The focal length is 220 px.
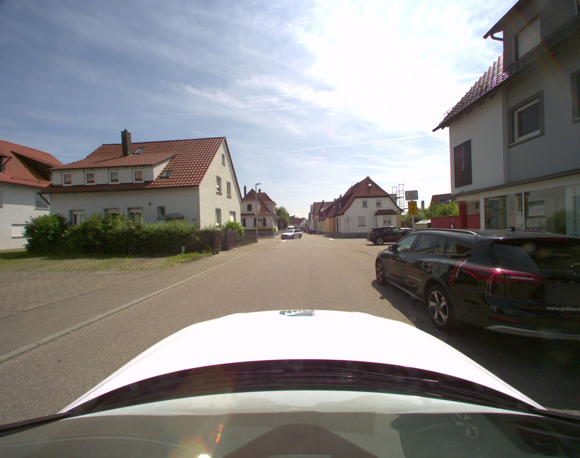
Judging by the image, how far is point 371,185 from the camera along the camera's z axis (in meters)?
34.1

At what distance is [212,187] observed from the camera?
1697 centimetres

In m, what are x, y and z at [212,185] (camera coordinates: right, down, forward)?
(-6.38, -3.25, 16.88)

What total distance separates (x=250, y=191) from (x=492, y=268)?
43918 mm

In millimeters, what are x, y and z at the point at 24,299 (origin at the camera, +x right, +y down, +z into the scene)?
(-6105, 1609, 4908)

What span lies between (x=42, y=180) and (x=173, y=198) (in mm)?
19865

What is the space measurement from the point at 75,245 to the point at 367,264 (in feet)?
52.3

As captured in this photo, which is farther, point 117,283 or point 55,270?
point 55,270

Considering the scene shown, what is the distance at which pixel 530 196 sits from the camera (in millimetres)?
9382

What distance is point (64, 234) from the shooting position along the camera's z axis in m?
13.5

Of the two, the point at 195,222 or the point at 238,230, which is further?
the point at 238,230

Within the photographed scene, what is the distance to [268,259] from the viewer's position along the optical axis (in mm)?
10943

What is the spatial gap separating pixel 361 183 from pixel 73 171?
34.5 metres

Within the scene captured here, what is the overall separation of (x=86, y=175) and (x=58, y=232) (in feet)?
15.1

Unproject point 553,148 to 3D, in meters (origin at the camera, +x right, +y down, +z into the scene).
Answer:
(8.27, -2.49, 6.90)

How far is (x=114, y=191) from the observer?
49.7 ft

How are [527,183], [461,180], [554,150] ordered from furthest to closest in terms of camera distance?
[461,180] → [527,183] → [554,150]

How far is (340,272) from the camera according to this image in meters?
7.46

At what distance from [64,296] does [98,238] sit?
9.53 metres

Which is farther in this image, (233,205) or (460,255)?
(233,205)

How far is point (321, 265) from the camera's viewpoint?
9.12 metres

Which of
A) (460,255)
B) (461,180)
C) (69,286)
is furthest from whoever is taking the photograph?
(461,180)

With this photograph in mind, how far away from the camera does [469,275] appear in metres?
2.79
